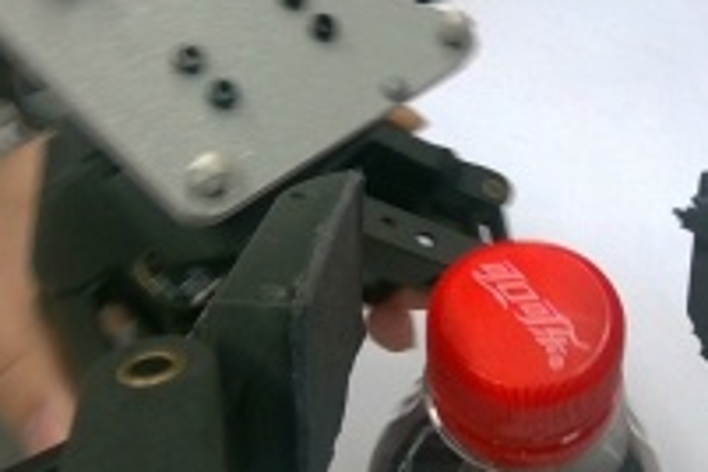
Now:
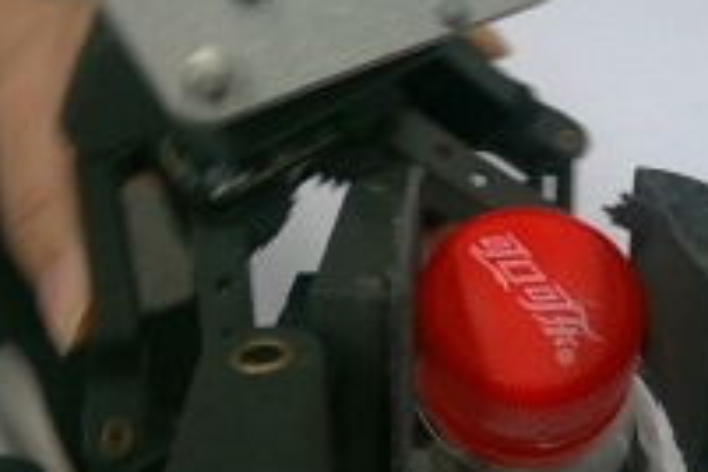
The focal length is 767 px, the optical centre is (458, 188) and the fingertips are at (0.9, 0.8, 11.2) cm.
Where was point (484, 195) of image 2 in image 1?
[432, 252]
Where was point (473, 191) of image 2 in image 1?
[422, 251]
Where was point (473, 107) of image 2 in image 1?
[405, 177]
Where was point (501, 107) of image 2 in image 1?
[429, 171]
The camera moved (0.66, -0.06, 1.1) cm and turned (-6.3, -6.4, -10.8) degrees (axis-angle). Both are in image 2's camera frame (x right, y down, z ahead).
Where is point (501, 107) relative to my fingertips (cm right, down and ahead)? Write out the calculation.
Same point in image 1: (429, 171)
Lens distortion: small
Corrected for the turn = (429, 171) rotated by (6.3, 6.4, 10.8) degrees = (526, 89)
Parallax in x = 526 − 501 = 25 px
Pixels from centre = 526 − 458 = 68 px
Depth = (focal length × move right − pixels from centre × move ahead) / parallax = (767 × 0.66 − 68 × 1.1) / 25 = (506.22 − 74.8) / 25 = 431.42 / 25 = 17.3 cm
Right of the camera = (x − centre x) × depth / focal length = (501 − 458) × 17.3 / 767 = 1.0 cm
Down from the camera = (y − centre y) × depth / focal length = (107 − 188) × 17.3 / 767 = -1.8 cm
From the fingertips = (right, down, depth) − fingertips = (1.0, -1.8, 17.3) − (0.9, 0.8, 11.2) = (0.1, -2.6, 6.1) cm
Between the fingers? no
